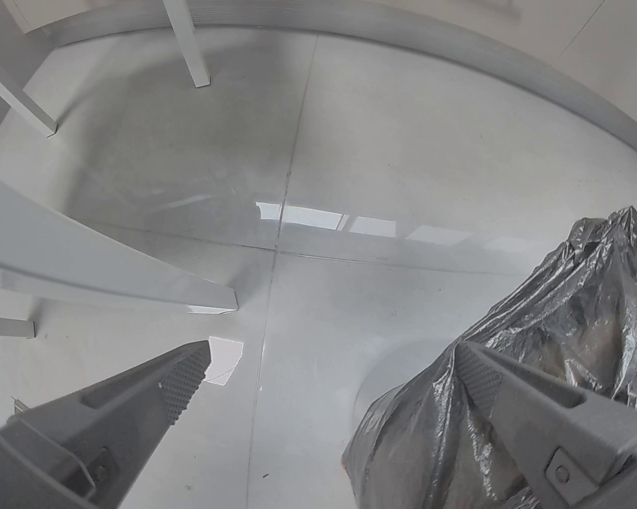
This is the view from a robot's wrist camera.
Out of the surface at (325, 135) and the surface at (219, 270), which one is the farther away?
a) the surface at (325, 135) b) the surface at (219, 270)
a) the surface at (325, 135)
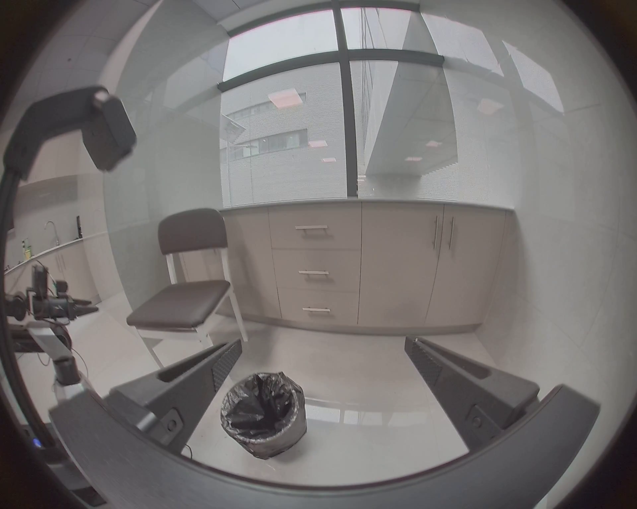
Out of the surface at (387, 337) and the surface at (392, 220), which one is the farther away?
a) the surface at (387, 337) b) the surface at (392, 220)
a) the surface at (387, 337)
